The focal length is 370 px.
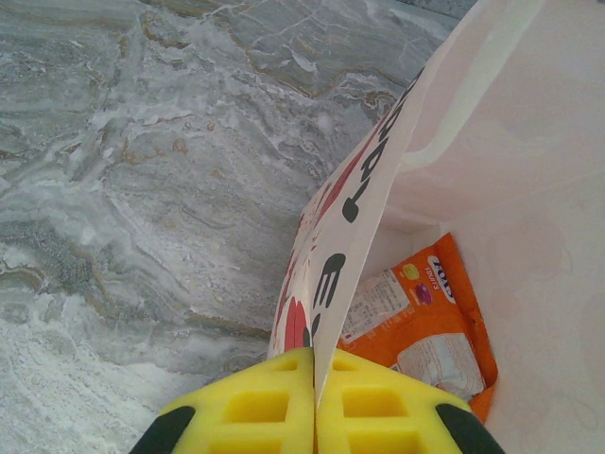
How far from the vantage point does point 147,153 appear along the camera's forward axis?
33.1 cm

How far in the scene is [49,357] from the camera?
0.281 meters

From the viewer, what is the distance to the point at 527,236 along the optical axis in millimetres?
229

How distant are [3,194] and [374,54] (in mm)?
376

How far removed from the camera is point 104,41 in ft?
1.140

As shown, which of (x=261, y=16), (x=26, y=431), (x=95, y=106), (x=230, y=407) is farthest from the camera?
(x=261, y=16)

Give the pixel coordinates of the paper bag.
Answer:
(510,142)

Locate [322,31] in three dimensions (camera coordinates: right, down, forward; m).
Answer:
(0.017, -0.211, 0.398)

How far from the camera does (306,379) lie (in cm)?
7.2

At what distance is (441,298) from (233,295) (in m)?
0.168

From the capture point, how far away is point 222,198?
335 millimetres

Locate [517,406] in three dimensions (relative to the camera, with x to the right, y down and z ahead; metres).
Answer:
(0.130, 0.110, 0.226)

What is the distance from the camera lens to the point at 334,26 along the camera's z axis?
403 mm

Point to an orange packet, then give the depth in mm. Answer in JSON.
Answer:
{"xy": [425, 322], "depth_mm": 264}

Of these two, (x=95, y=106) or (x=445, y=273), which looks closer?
(x=445, y=273)

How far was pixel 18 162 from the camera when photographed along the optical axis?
1.011ft

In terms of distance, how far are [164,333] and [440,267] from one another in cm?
23.0

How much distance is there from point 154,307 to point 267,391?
0.866 feet

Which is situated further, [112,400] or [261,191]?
[261,191]
